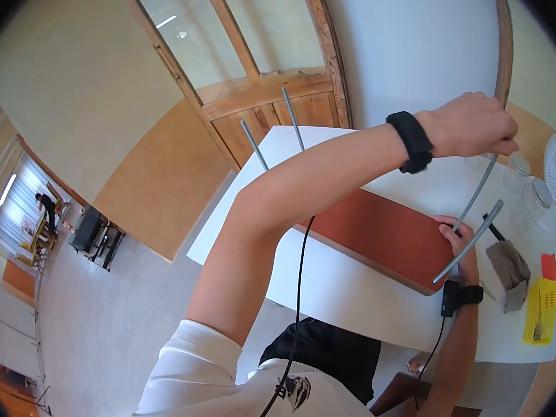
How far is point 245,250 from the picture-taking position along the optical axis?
198mm

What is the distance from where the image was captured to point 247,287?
0.614 ft

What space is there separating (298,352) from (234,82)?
150.5 cm

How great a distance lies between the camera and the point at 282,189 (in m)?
0.21

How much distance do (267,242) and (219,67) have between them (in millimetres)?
1394

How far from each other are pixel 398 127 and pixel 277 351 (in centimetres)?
60.7

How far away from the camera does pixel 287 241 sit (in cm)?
46.8

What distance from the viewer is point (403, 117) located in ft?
0.56

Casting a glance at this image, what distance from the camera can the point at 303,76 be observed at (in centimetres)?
88.5

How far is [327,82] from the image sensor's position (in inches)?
34.94

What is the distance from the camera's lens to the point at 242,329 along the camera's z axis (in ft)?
0.59

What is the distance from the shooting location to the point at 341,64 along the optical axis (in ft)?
2.79

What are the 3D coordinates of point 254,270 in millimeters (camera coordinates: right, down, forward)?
(-22, 58, 195)

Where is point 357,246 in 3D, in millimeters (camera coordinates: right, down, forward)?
(158, 75, 399)

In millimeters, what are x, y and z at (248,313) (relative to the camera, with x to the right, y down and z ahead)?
(-28, 101, 187)
